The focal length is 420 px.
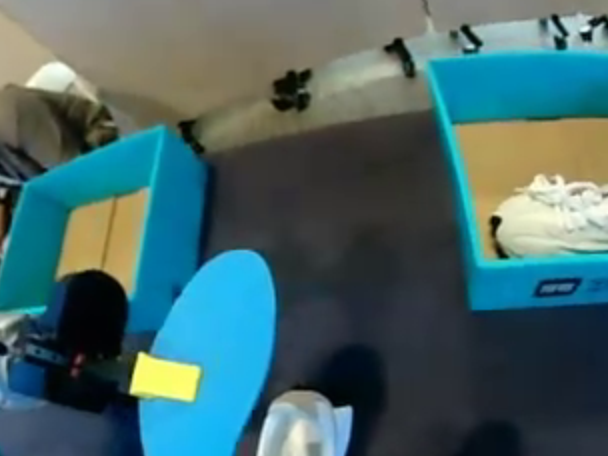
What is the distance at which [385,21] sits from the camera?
1.631 m

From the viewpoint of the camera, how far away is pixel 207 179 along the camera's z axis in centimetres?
74.3

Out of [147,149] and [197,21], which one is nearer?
[147,149]

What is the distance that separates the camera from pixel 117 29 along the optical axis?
136.7 cm

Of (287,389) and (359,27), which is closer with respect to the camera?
(287,389)

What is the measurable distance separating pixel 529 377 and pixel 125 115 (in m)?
1.852

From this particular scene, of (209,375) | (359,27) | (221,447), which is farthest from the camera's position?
(359,27)

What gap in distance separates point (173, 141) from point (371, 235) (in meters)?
0.340

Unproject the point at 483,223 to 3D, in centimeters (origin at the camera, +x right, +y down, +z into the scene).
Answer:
(24.8, -1.8, 54.9)

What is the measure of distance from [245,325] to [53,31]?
5.138 feet

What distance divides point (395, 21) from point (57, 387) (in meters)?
1.822

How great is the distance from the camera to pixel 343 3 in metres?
1.521

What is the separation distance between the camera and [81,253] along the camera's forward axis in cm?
77.2

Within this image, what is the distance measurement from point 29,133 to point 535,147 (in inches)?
50.14

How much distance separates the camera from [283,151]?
721mm

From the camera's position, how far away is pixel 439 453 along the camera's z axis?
17.08 inches

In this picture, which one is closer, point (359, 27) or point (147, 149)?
point (147, 149)

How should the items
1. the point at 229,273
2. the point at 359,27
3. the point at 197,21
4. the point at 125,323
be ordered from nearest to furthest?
the point at 229,273
the point at 125,323
the point at 197,21
the point at 359,27

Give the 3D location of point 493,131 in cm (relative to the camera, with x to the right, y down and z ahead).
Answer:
(29.9, -16.3, 60.5)

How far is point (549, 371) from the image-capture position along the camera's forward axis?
1.439ft

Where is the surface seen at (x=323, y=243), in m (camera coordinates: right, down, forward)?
(0.028, 0.021, 0.614)

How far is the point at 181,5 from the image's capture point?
1.367 m

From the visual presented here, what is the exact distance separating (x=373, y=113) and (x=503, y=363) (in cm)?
142.0
